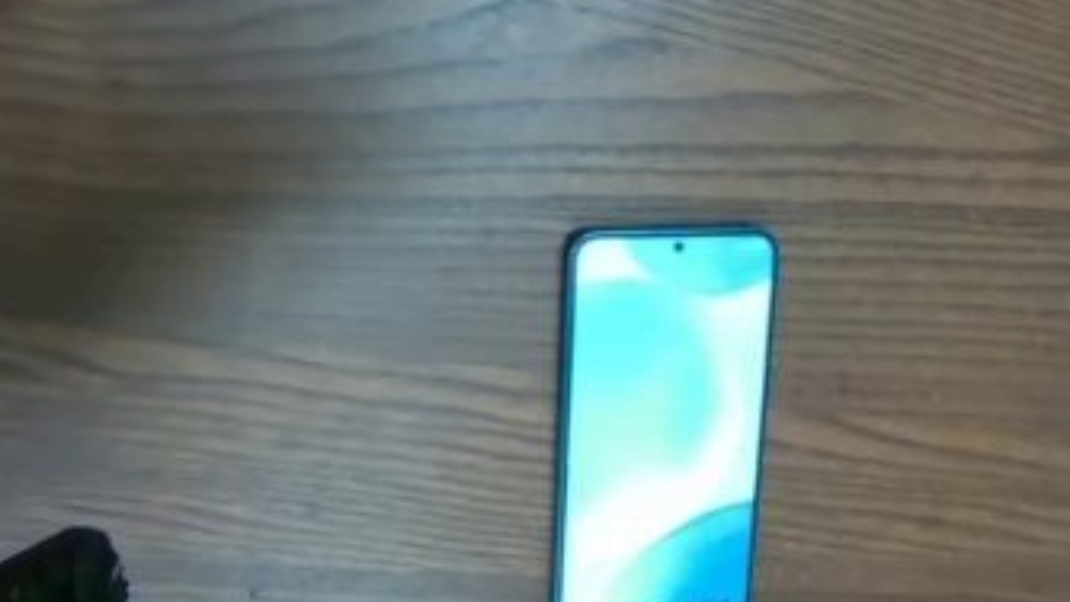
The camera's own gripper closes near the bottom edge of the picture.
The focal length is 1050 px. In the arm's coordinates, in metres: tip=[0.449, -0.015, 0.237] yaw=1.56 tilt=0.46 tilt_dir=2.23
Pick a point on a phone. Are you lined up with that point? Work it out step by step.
Phone: at (671, 286)
Spot straight below the gripper: (346, 198)
Offset right in the image ≈ 0.104 m
Offset up in the image ≈ -0.033 m
Image right, in the arm's axes = (cos(yaw), sin(yaw)) = (cos(1.56), sin(1.56)) = (0.011, 1.000)
Image up, in the arm's axes = (-sin(yaw), cos(yaw)) = (-1.000, 0.011)
Move = offset right × image right + offset up × image up = 0.104 × (0.011, 1.000) + (-0.033) × (-1.000, 0.011) = (0.034, 0.104) m
Goal = tip + move = (0.449, -0.015) + (0.034, 0.104) = (0.483, 0.089) m
Distance to move = √(0.034² + 0.104²) = 0.109 m
Lined up (within 0.02 m)? 0.109 ≥ 0.02, so no
